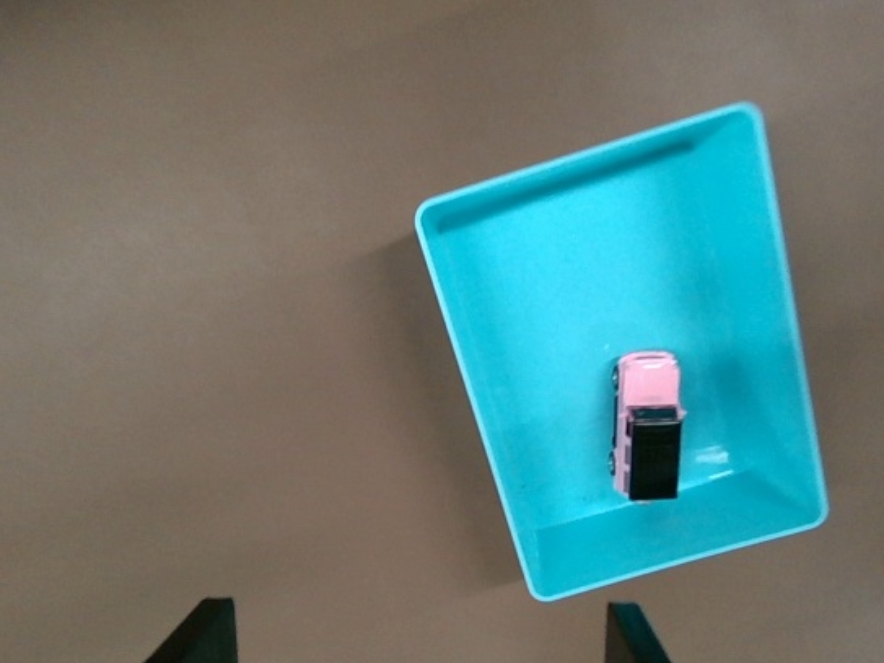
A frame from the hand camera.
Pushing the turquoise bin at (x=640, y=241) leftward: does that bring it nearer the image centre?
Yes
If the pink jeep toy were nudged toward the picture's centre line, which way would it travel, right or left?
Left
To move the pink jeep toy toward the middle of the image, do I slide it left or right?
Left
If the image were flipped top to bottom before planning, on which side, right or left, would the turquoise bin at (x=640, y=241) appear?
Right
